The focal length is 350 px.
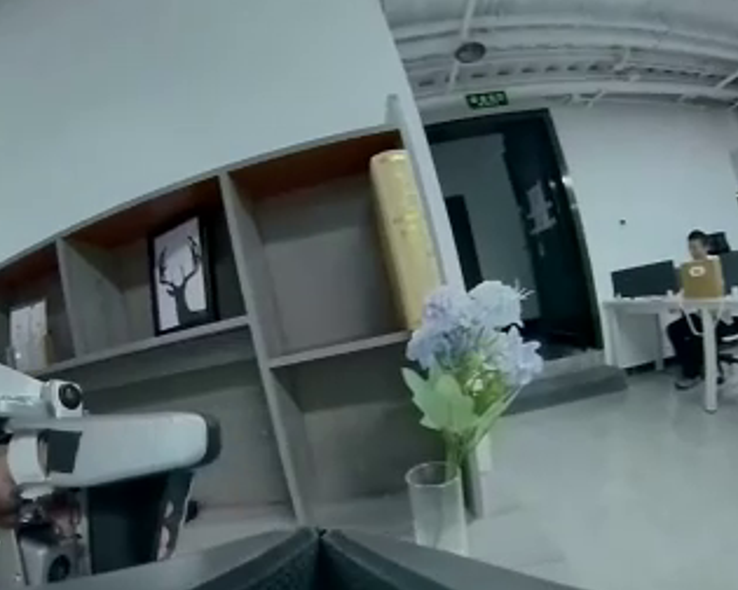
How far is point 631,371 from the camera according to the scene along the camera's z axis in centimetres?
305.6

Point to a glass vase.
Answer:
(434,499)

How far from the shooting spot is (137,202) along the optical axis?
0.465 meters

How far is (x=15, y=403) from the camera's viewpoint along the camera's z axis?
5.22 inches

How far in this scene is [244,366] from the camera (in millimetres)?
577

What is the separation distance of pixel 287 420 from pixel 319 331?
0.548 feet

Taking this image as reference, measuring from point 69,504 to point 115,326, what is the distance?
1.721ft

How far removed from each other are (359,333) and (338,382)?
0.295 feet

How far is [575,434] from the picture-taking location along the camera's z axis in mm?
2092

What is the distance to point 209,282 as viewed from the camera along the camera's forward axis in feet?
1.699

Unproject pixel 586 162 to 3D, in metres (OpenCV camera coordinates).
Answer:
(2.098, -1.313, 3.198)

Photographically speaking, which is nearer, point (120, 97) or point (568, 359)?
point (120, 97)

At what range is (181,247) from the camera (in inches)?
21.63

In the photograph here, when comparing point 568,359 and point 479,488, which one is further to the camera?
point 568,359

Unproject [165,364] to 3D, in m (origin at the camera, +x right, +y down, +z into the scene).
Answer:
(-0.366, 0.117, 0.564)

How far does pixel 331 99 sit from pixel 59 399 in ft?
2.057

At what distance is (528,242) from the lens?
3505mm

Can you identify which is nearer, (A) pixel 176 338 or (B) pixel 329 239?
(A) pixel 176 338
